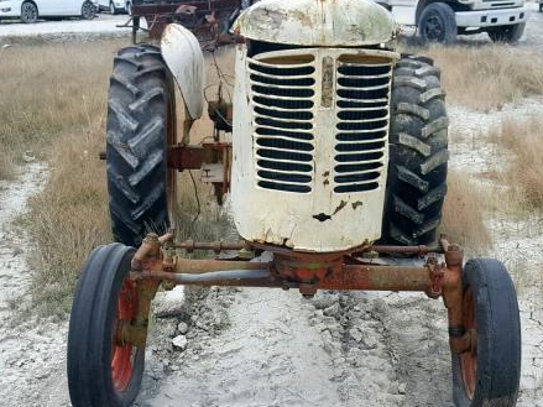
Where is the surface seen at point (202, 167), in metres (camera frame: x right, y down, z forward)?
(-0.43, -0.22, 5.20)

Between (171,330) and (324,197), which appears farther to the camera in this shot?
(171,330)

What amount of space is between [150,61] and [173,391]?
2131 mm

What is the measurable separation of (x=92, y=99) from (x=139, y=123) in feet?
20.4

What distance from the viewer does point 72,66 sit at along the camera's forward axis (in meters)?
13.9

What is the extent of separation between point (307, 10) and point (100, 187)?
396 cm

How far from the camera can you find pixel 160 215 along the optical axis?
4.93m

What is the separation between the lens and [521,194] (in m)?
6.78

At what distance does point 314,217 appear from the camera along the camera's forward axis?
336 cm

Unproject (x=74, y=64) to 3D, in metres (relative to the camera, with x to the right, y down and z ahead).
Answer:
(-3.29, -2.32, 14.05)

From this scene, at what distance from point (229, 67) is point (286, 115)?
10.3 meters

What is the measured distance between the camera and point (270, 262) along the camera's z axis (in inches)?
149

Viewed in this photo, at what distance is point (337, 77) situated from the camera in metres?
3.26

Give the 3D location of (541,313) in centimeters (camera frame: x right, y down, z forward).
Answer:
(160, 65, 486)

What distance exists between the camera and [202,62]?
5.08m

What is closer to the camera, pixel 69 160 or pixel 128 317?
pixel 128 317

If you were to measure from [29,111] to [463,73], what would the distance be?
239 inches

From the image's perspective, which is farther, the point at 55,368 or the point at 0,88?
the point at 0,88

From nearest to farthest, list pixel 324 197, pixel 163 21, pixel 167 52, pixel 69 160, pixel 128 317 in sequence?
pixel 324 197, pixel 128 317, pixel 167 52, pixel 69 160, pixel 163 21

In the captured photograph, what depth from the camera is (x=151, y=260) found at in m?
3.77

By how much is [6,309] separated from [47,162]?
11.4 feet

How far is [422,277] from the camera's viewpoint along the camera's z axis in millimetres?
3705

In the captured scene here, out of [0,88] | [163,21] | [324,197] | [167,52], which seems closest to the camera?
[324,197]
